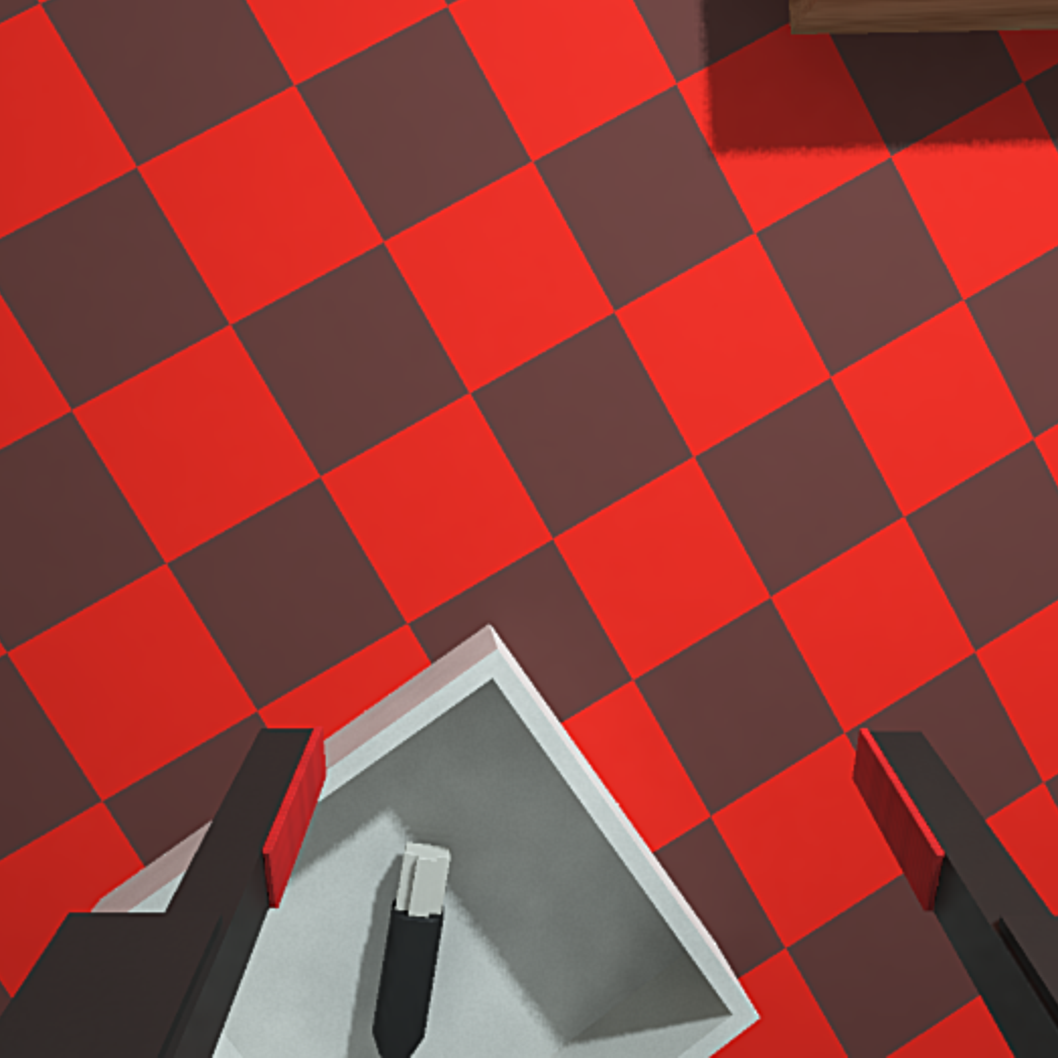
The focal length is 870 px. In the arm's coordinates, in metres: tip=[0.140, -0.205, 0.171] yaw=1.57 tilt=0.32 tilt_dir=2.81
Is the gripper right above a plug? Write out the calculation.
Plug: at (411, 951)
Going straight down, the gripper lands at: (538, 656)
Error right in the image ≈ -0.033 m
Error up in the image ≈ -0.071 m
Image right, in the arm's axes = (cos(yaw), sin(yaw)) = (cos(1.57), sin(1.57)) = (0.001, 1.000)
Image up, in the arm's axes = (-sin(yaw), cos(yaw)) = (-1.000, 0.001)
Move = error right × image right + error up × image up = -0.033 × (0.001, 1.000) + (-0.071) × (-1.000, 0.001) = (0.071, -0.033) m
Goal = tip + move = (0.140, -0.205) + (0.071, -0.033) = (0.211, -0.238) m
Length of the move = √(0.071² + (-0.033)²) = 0.078 m
Lined up (within 0.02 m)? 0.078 ≥ 0.02, so no
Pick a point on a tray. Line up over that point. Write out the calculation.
Tray: at (510, 897)
Going straight down, the gripper lands at: (538, 656)
Error right in the image ≈ -0.007 m
Error up in the image ≈ -0.064 m
Image right, in the arm's axes = (cos(yaw), sin(yaw)) = (cos(1.57), sin(1.57)) = (0.001, 1.000)
Image up, in the arm's axes = (-sin(yaw), cos(yaw)) = (-1.000, 0.001)
Move = error right × image right + error up × image up = -0.007 × (0.001, 1.000) + (-0.064) × (-1.000, 0.001) = (0.064, -0.007) m
Goal = tip + move = (0.140, -0.205) + (0.064, -0.007) = (0.204, -0.212) m
Length of the move = √(0.064² + (-0.007)²) = 0.064 m
Lined up before the move (within 0.02 m)? 0.064 ≥ 0.02, so no
